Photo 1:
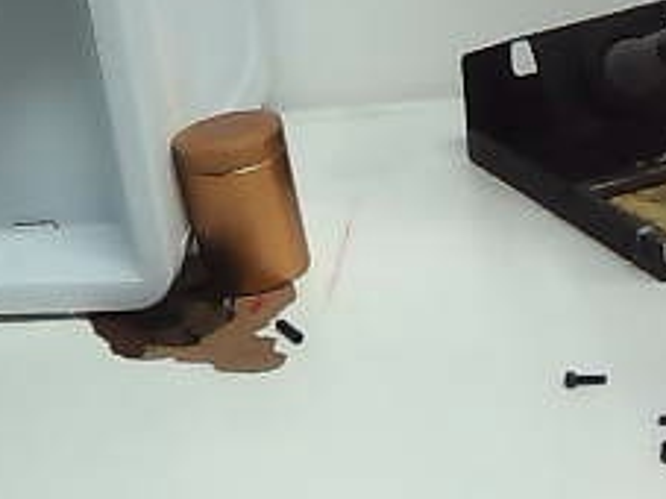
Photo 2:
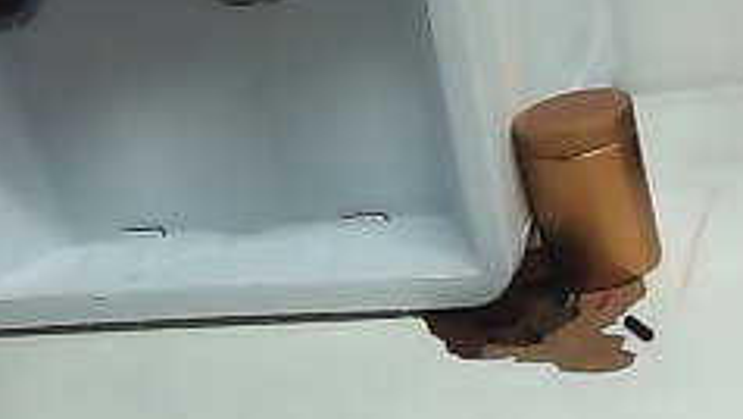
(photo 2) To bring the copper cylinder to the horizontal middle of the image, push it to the left.
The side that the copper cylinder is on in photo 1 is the left.
